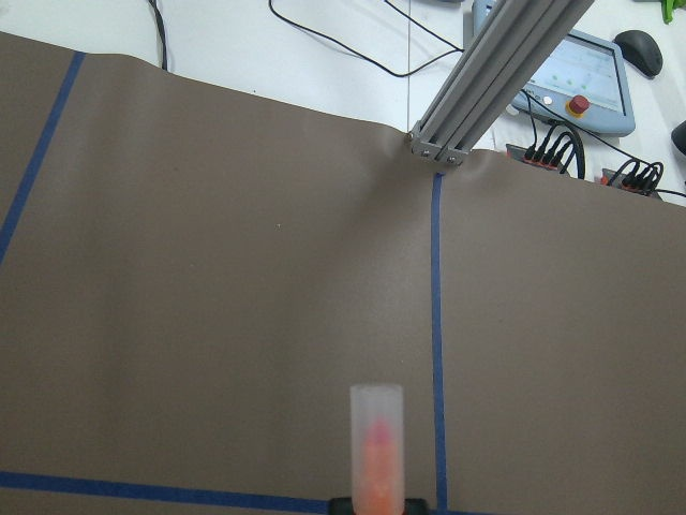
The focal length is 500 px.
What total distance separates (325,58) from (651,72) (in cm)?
66.2

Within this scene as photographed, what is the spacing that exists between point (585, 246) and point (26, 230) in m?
0.590

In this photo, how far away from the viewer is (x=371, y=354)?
46.9cm

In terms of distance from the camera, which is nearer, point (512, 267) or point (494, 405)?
point (494, 405)

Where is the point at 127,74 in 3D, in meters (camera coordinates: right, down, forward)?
(-0.222, -0.191, 0.512)

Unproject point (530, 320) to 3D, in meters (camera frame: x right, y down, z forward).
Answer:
(0.201, 0.065, 0.534)

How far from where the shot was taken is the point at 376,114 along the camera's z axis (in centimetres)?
73.5

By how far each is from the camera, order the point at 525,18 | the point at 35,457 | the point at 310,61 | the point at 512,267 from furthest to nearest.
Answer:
the point at 310,61
the point at 512,267
the point at 525,18
the point at 35,457

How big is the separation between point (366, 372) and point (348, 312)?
0.059 m

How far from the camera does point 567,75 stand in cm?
85.2

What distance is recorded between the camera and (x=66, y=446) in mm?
372

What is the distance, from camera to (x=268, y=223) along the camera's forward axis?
494 mm

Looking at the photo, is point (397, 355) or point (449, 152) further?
point (449, 152)

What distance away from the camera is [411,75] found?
0.787 metres

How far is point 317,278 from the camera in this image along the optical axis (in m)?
0.485

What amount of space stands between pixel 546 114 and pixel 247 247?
571 mm

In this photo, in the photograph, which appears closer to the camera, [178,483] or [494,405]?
[178,483]

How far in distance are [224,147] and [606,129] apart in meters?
0.642

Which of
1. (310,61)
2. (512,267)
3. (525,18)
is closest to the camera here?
(525,18)

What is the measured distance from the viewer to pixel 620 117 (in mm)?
837

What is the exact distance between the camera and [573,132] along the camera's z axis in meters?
0.650

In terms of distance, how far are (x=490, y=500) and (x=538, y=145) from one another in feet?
1.868

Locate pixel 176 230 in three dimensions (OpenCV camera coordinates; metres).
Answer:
(-0.156, -0.028, 0.465)
